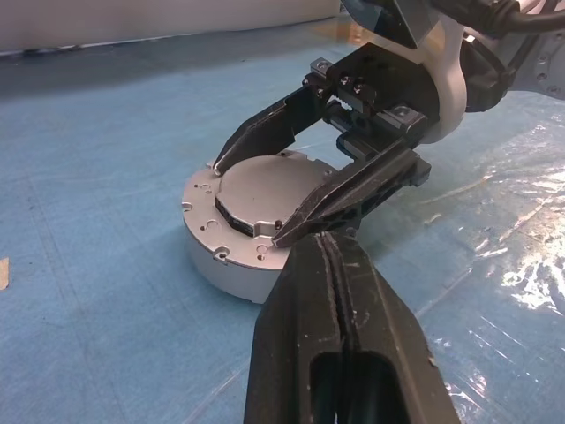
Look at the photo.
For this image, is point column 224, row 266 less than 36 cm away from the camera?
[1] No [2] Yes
[2]
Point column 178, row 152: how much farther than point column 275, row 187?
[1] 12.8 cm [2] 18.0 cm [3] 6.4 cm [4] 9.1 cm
[1]
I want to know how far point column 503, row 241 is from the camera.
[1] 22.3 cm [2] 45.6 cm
[1]
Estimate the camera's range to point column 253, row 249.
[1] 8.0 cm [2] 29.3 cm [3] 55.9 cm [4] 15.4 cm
[4]
